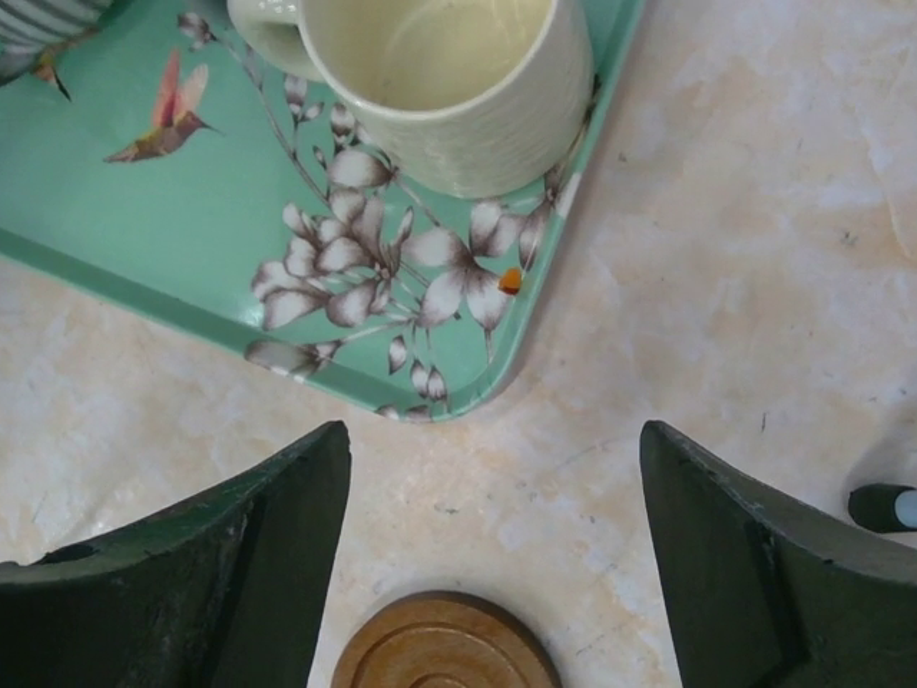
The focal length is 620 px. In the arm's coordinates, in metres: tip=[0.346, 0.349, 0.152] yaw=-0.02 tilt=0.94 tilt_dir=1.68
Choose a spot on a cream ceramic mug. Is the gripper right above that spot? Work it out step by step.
Cream ceramic mug: at (459, 75)
Going straight down, the gripper lands at: (550, 412)
Offset right in the image ≈ -0.039 m
Offset up in the image ≈ 0.148 m
Image right, in the arm's axes = (cos(yaw), sin(yaw)) = (cos(-0.02), sin(-0.02)) = (1.000, -0.020)
Image up, in the arm's axes = (-sin(yaw), cos(yaw)) = (0.020, 1.000)
Move = offset right · image right + offset up · image up = -0.039 · (1.000, -0.020) + 0.148 · (0.020, 1.000) = (-0.036, 0.149) m
Goal = tip + move = (0.346, 0.349) + (-0.036, 0.149) = (0.310, 0.498) m
Length of the move = √((-0.036)² + 0.149²) = 0.153 m
Lined up (within 0.02 m)? 0.153 ≥ 0.02, so no
